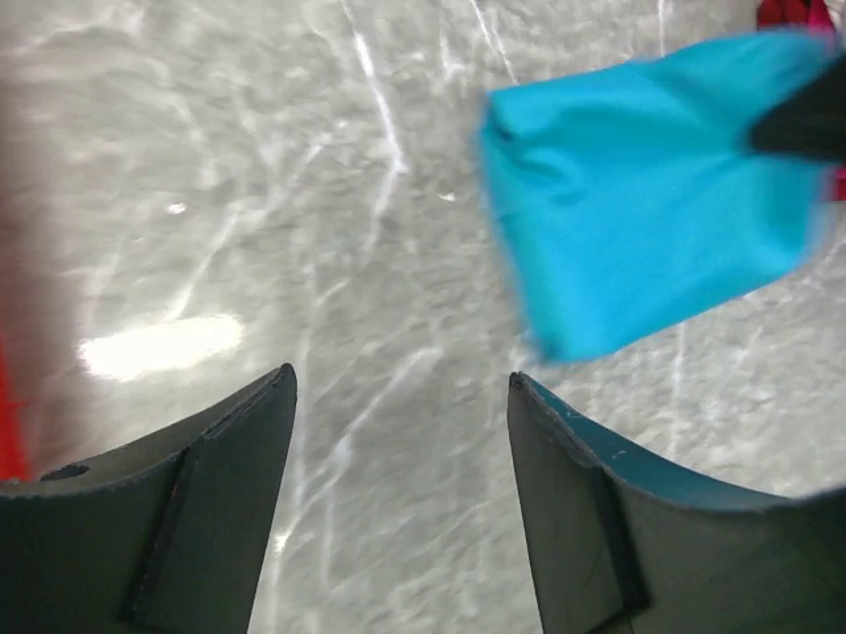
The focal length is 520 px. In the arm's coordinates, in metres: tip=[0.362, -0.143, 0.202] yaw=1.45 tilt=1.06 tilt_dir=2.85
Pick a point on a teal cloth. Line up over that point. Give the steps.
Teal cloth: at (639, 211)
Spot straight below the gripper: (326, 390)
Offset right in the image ~ 0.211 m
Offset up in the image ~ 0.128 m
Image right, in the arm's axes = (cos(yaw), sin(yaw)) = (cos(1.45), sin(1.45)) = (0.121, 0.993)
Image up, in the arm's axes = (-sin(yaw), cos(yaw)) = (-0.993, 0.121)
Move = offset right * image right + offset up * image up = 0.211 * (0.121, 0.993) + 0.128 * (-0.993, 0.121) = (-0.102, 0.225) m
Target = tip + move = (0.362, -0.143) + (-0.102, 0.225) = (0.260, 0.082) m
Distance to move = sqrt((-0.102)**2 + 0.225**2) = 0.247 m
Lined up before moving (within 0.02 m)? 0.247 >= 0.02, so no
